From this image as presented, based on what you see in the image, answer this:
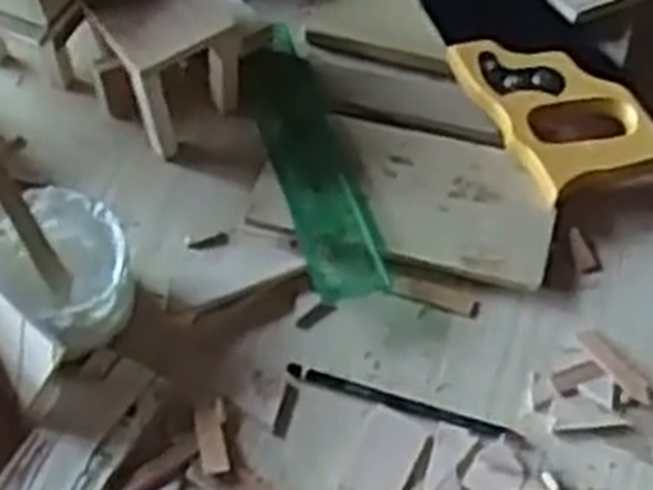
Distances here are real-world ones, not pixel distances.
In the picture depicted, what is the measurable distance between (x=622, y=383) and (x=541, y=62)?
0.236m

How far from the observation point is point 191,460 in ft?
2.171

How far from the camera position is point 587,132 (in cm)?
77.8

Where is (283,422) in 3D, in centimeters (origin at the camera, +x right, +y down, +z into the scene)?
(-2.5, 10.3, 67.9)

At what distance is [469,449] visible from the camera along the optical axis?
26.10 inches

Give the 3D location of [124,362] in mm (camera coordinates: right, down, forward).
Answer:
(-121, 70, 696)

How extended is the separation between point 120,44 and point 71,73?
117 millimetres

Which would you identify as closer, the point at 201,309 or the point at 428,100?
the point at 201,309

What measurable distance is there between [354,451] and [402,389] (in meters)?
0.050

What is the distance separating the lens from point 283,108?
2.634 feet

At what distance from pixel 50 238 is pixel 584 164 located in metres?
0.348

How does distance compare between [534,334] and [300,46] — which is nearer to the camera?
[534,334]

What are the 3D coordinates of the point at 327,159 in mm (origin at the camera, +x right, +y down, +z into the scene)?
(1, -58, 775)

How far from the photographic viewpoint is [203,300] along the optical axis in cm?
74.8

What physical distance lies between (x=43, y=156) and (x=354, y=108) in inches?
8.88

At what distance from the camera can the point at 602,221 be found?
75.5cm

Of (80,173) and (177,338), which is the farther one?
(80,173)

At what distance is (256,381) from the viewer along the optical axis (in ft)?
2.286

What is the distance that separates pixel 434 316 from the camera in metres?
0.721

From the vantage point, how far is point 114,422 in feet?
2.204

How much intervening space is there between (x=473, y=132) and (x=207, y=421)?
0.907 feet
